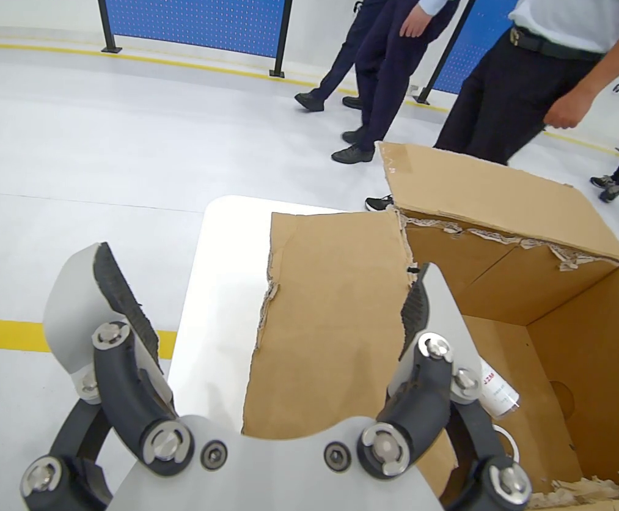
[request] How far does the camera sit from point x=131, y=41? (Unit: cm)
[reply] 212.8 cm.
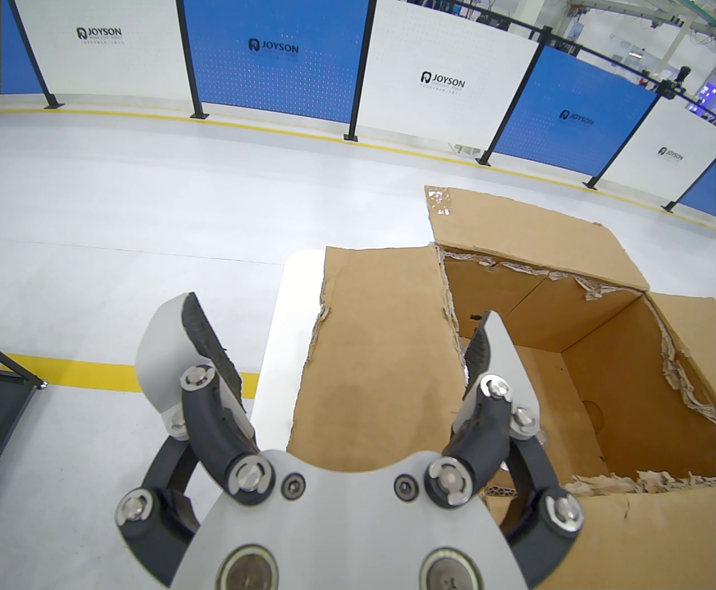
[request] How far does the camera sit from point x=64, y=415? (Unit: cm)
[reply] 79.6 cm.
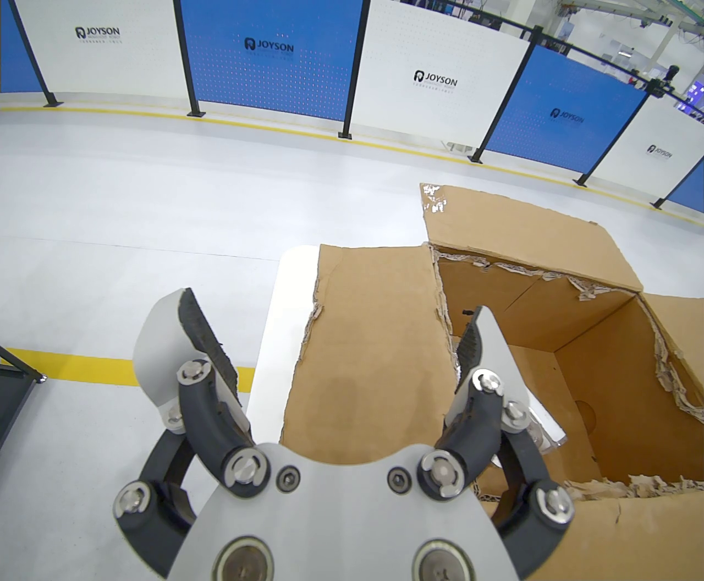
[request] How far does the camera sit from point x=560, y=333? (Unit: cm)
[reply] 39.7 cm.
